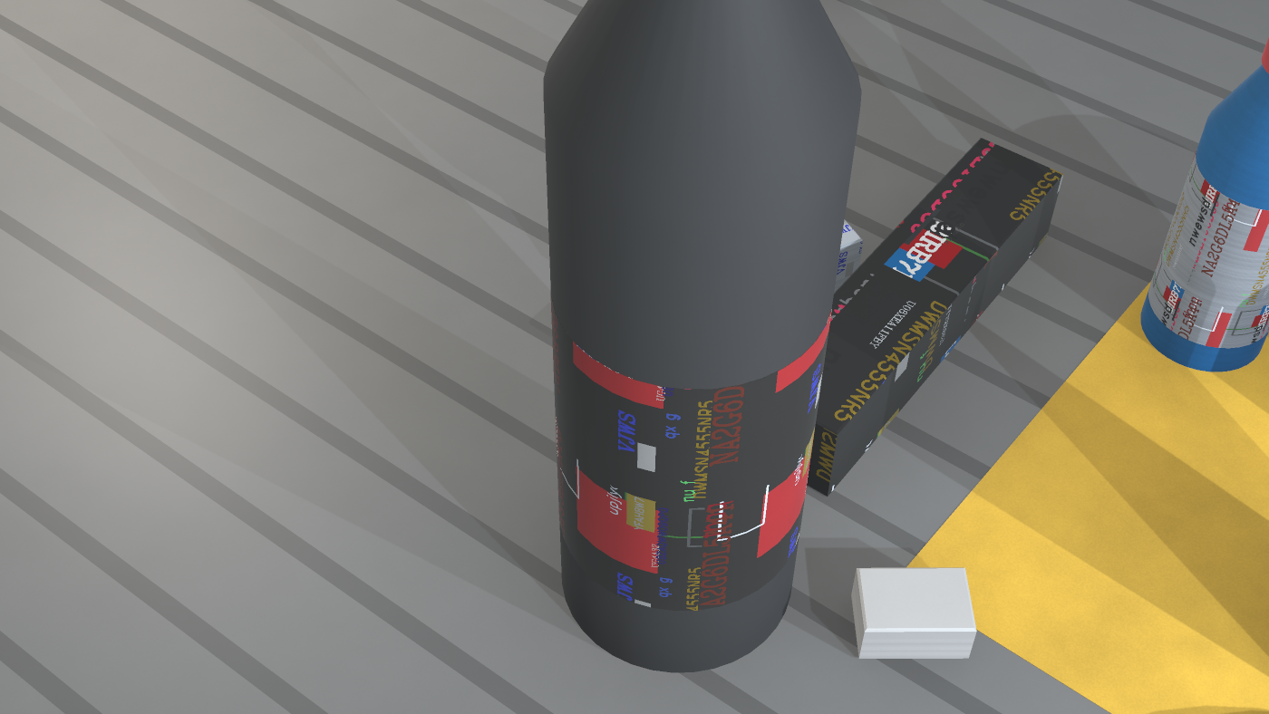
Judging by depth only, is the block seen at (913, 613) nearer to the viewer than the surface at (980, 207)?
yes
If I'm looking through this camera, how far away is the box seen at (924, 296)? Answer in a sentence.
The box seen at (924, 296) has a depth from the camera of 66.5 cm.
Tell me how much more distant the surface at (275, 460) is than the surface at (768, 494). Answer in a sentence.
Measured from the camera, the surface at (275, 460) sits behind the surface at (768, 494) by 12.9 cm.
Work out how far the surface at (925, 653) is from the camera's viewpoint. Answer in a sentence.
The depth at the surface at (925, 653) is 59.0 cm.
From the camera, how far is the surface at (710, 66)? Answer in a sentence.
Measured from the camera, the surface at (710, 66) is 40.8 cm away.
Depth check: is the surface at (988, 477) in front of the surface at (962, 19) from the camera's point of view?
yes
